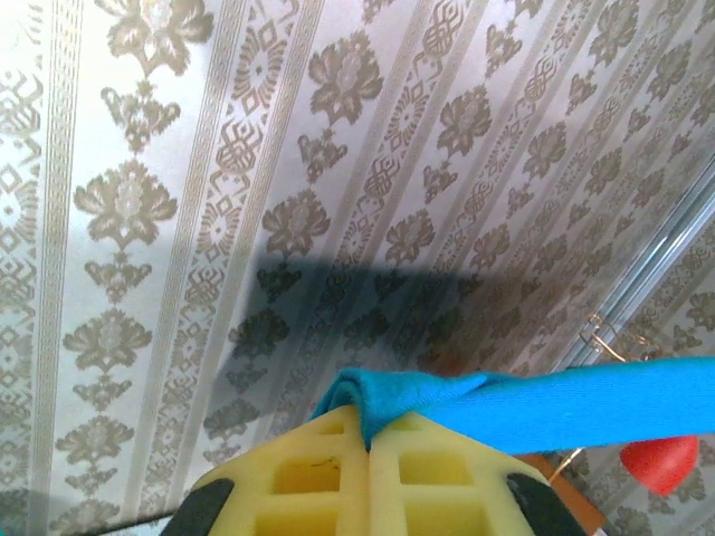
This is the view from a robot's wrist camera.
Of pixel (345, 480) and pixel (133, 404), the lower depth value goes to pixel (345, 480).
Measured from the camera, pixel (64, 449) is 17 inches away.
The camera is separated from pixel (331, 193) by 16 inches.
The estimated depth of pixel (426, 166) from the camera is 17 inches.
The depth of pixel (129, 70) is 11 inches.
From pixel (129, 70) to pixel (133, 404) it is 13 inches.
The camera is separated from pixel (75, 511) by 19 inches.
The Euclidean distance from pixel (331, 193) to pixel (75, 511) measures 18 inches.
